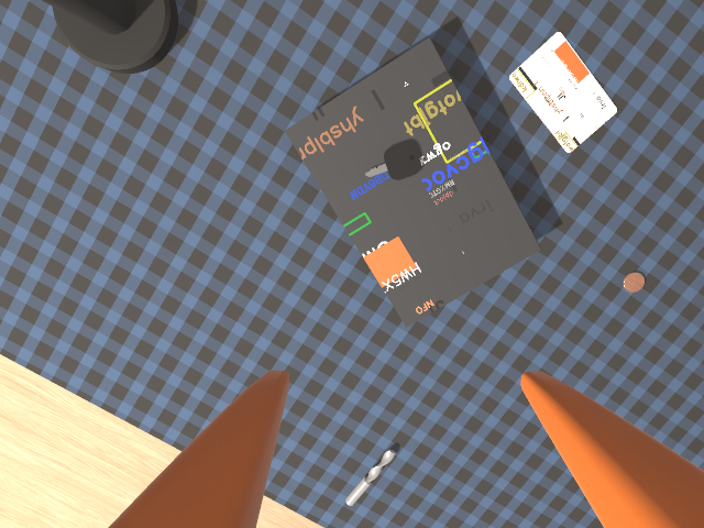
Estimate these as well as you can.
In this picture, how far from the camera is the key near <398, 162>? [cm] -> 36.8 cm
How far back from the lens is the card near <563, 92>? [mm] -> 384 mm
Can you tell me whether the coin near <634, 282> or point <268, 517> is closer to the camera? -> The coin near <634, 282>
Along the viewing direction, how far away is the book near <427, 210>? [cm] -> 38.0 cm
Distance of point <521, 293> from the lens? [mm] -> 423 mm
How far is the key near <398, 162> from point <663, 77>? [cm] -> 24.0 cm
